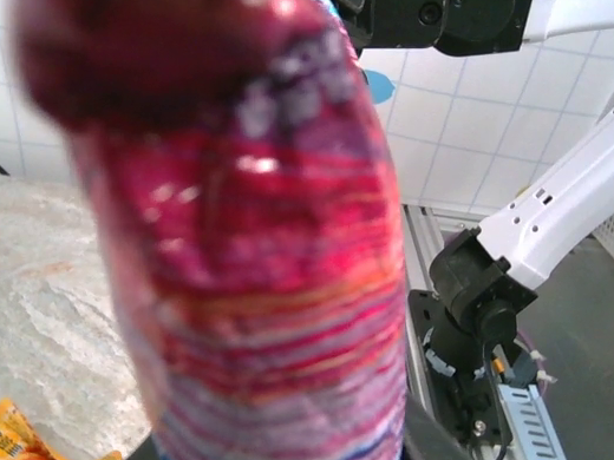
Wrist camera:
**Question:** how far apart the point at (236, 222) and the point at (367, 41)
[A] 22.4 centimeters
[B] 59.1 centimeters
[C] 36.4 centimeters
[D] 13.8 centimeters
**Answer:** [D] 13.8 centimeters

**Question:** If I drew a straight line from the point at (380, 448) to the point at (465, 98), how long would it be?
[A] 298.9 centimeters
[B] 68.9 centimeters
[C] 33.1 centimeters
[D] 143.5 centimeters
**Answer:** [B] 68.9 centimeters

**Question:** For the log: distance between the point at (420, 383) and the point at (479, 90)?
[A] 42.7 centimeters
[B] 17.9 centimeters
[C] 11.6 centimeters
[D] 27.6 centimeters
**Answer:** [A] 42.7 centimeters

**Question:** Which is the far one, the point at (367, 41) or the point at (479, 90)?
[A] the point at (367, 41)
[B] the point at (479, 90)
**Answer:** [B] the point at (479, 90)

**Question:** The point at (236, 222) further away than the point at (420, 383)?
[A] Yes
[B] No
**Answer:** [B] No

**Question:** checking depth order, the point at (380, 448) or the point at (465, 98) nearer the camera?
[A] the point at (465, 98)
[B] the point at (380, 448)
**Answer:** [B] the point at (380, 448)

